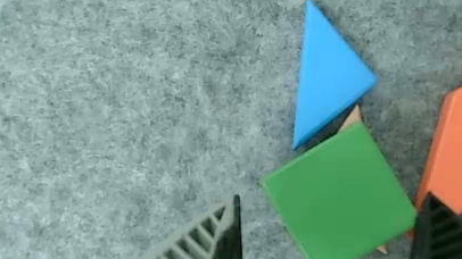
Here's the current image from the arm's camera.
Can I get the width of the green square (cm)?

3 cm

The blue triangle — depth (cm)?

15 cm

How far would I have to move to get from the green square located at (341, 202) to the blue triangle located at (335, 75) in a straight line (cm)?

4 cm

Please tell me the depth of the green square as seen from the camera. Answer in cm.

14 cm

